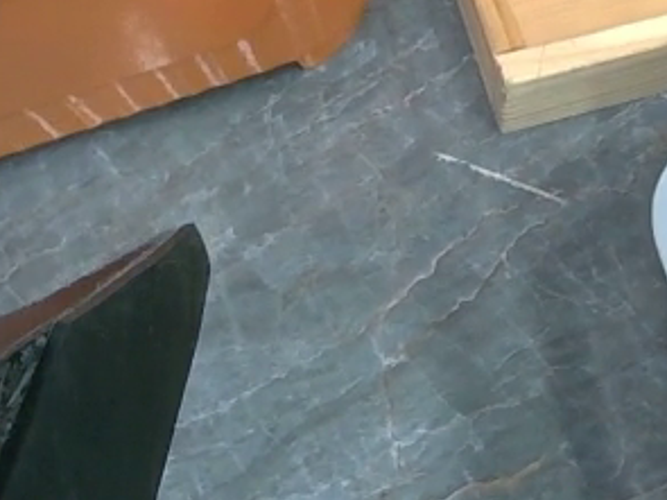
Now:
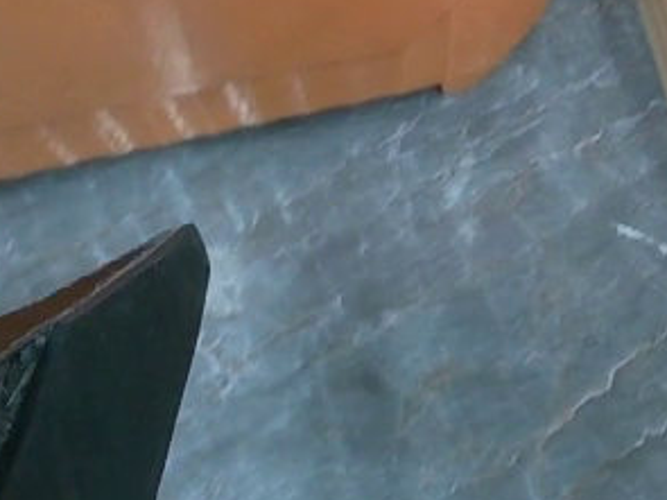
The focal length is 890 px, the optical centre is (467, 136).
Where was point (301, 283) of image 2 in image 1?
[203, 220]
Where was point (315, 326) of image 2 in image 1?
[214, 250]
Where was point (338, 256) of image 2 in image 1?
[228, 198]
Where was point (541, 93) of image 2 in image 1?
[379, 60]
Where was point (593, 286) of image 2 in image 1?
[420, 200]
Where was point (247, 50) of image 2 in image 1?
[130, 53]
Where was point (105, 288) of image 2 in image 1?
on the gripper
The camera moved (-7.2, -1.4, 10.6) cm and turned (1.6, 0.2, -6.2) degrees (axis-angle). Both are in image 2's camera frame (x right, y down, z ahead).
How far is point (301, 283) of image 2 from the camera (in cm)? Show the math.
Same point in image 1: (203, 220)
Lens distortion: small
With the camera's turn undone = (203, 220) rotated by (-1.6, -0.2, 6.2) degrees = (190, 216)
Disparity in x = 190 - 301 = -111 px
Pixels from centre = 190 - 467 = -277 px
Depth = (focal length * move right - pixels from centre * move ahead) / disparity = (890 * (-7.2) - (-277) * 10.6) / (-111) = (-6408 - (-2936.2)) / (-111) = -3471.8 / (-111) = 31.3 cm
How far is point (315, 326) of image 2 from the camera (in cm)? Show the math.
Same point in image 1: (214, 250)
Lens distortion: small
With the camera's turn undone = (214, 250) rotated by (-1.6, -0.2, 6.2) degrees = (198, 247)
Disparity in x = 198 - 315 = -117 px
Pixels from centre = 198 - 467 = -269 px
Depth = (focal length * move right - pixels from centre * move ahead) / disparity = (890 * (-7.2) - (-269) * 10.6) / (-117) = (-6408 - (-2851.4)) / (-117) = -3556.6 / (-117) = 30.4 cm
